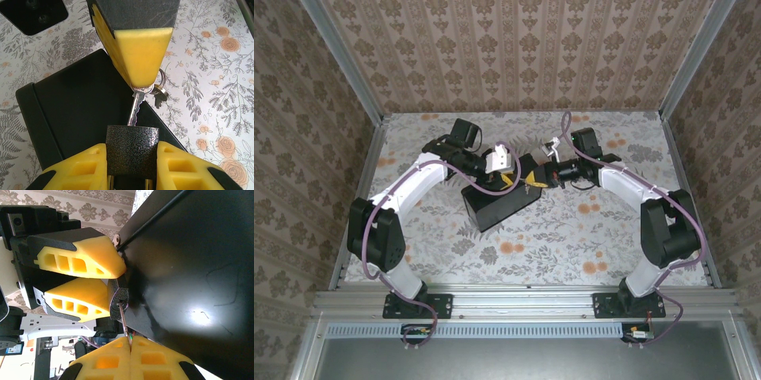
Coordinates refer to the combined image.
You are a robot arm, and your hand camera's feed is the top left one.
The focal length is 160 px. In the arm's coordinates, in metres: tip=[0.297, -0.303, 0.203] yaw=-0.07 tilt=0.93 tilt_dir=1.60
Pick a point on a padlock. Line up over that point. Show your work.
Padlock: at (133, 152)
Where the gripper would land: (131, 151)
Error right in the image ≈ 0.002 m
Error up in the image ≈ -0.002 m
Image right, in the arm's axes = (cos(yaw), sin(yaw)) = (cos(-0.07), sin(-0.07)) = (0.998, -0.070)
Image up, in the arm's axes = (-sin(yaw), cos(yaw)) = (0.070, 0.998)
Move = error right × image right + error up × image up = 0.002 × (0.998, -0.070) + (-0.002) × (0.070, 0.998) = (0.002, -0.002) m
Goal = tip + move = (0.297, -0.303) + (0.002, -0.002) = (0.299, -0.305) m
Distance to move = √(0.002² + (-0.002)²) = 0.003 m
Lined up to begin with (within 0.02 m)? 0.003 < 0.02, so yes
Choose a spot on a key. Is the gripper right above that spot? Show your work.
Key: at (136, 107)
Where the gripper would land: (131, 151)
Error right in the image ≈ 0.004 m
Error up in the image ≈ 0.027 m
Image right, in the arm's axes = (cos(yaw), sin(yaw)) = (cos(-0.07), sin(-0.07)) = (0.998, -0.070)
Image up, in the arm's axes = (-sin(yaw), cos(yaw)) = (0.070, 0.998)
Move = error right × image right + error up × image up = 0.004 × (0.998, -0.070) + 0.027 × (0.070, 0.998) = (0.006, 0.027) m
Goal = tip + move = (0.297, -0.303) + (0.006, 0.027) = (0.303, -0.276) m
Distance to move = √(0.006² + 0.027²) = 0.028 m
Lined up (within 0.02 m)? 0.028 ≥ 0.02, so no
